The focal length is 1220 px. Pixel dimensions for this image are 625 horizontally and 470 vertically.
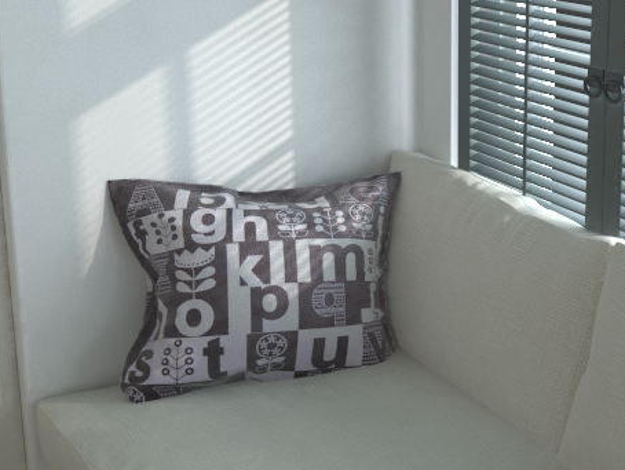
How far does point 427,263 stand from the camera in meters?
2.16

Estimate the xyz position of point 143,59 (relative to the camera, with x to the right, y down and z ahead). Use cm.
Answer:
(-29, -30, 213)

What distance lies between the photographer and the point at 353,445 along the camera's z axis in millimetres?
1897

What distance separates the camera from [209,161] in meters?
2.23

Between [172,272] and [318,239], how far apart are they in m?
0.26

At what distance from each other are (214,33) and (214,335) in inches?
20.8

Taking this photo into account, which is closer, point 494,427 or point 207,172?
point 494,427

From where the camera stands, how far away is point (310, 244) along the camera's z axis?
2158 millimetres

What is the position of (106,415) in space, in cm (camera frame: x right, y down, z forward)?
(-34, 30, 208)

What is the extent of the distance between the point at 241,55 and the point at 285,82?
0.10m

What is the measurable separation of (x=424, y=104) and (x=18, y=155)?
78 cm

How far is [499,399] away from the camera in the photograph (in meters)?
1.96

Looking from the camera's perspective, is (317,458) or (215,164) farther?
(215,164)

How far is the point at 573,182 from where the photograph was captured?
194cm

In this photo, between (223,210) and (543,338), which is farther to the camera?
(223,210)

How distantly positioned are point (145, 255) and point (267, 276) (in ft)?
0.73

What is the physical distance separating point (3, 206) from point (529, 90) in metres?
0.91

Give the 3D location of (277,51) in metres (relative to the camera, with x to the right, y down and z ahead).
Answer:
(-0.06, -0.33, 2.23)

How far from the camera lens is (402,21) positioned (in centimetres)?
232

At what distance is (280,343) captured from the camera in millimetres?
2130

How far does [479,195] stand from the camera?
210cm
